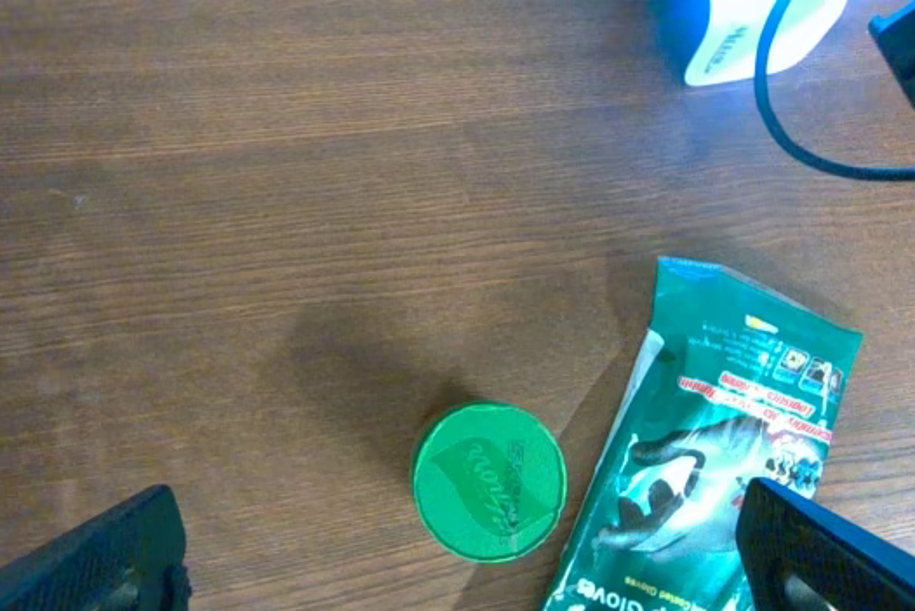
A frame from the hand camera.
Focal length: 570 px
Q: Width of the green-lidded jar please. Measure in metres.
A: 0.066m
